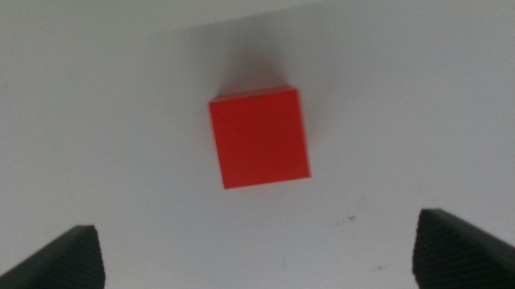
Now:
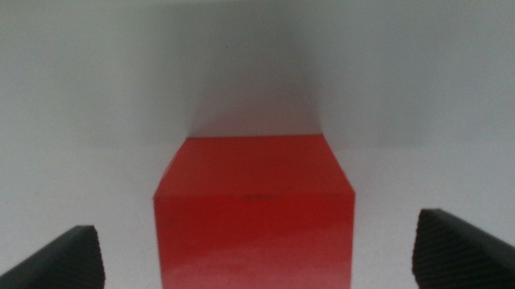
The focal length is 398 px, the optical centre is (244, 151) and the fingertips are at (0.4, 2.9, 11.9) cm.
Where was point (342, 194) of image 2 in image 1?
[292, 91]
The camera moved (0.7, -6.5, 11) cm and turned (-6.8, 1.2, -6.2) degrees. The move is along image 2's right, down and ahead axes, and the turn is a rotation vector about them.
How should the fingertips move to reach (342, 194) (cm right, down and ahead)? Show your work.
In image 1: (292, 91)
Lens distortion: small
Without the rotation = (292, 91) rotated by (6.8, -1.2, 6.2) degrees = (294, 47)
Shift in y = 47 - 194 = -147 px
Pixels from centre = 47 - 151 = -104 px
Depth = (focal length * move down - pixels from centre * move ahead) / shift = (398 * (-6.5) - (-104) * 11) / (-147) = (-2587 - (-1144)) / (-147) = -1443 / (-147) = 9.8 cm
Right of the camera = (x - centre x) * depth / focal length = (342 - 244) * 9.8 / 398 = 2.4 cm
Down from the camera = (y - centre y) * depth / focal length = (194 - 151) * 9.8 / 398 = 1.1 cm
Offset = (right, down, depth) - fingertips = (2.4, 1.1, 9.8) - (0.4, 2.9, 11.9) = (2.0, -1.8, -2.1) cm
Would the fingertips close on that exact spot? no
